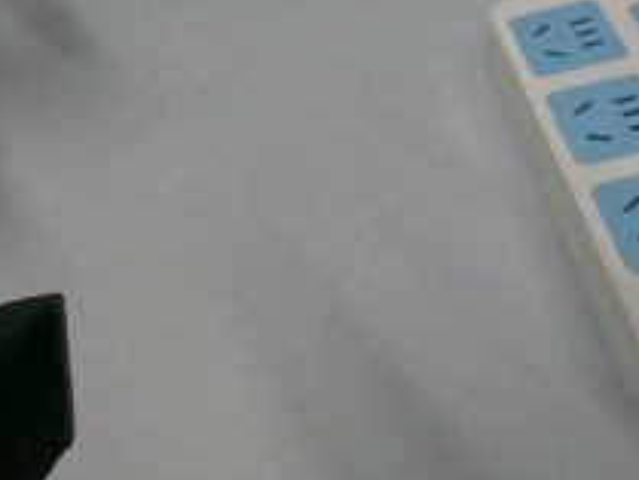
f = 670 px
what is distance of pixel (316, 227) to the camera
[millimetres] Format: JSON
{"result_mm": 258}
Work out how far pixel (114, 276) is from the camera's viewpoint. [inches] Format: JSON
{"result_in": 10.4}
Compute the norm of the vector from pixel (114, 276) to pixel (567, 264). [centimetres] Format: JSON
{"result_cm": 17.0}
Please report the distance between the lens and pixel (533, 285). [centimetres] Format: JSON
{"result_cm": 22.7}
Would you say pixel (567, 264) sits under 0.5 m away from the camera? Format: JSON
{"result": true}
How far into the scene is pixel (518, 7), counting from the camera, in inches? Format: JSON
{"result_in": 10.3}
